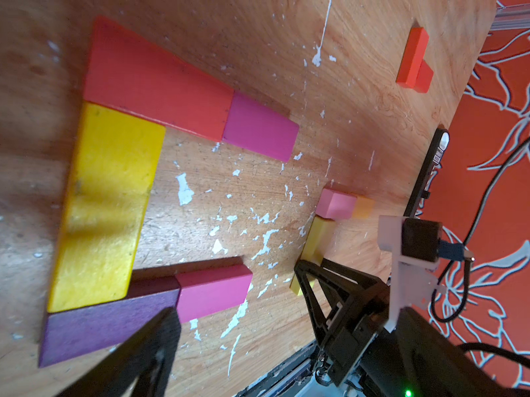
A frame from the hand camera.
- the purple block at pixel (257, 130) left-right offset from the jaws (m): left: 0.019
- the red block at pixel (138, 80) forward offset from the fingertips along the gripper's axis (m): 0.041
- gripper aim correction toward the red block at pixel (138, 80) (m): left: 0.063 and up: 0.085
- the pink block at pixel (213, 290) side-to-side offset from the jaws (m): left: 0.053
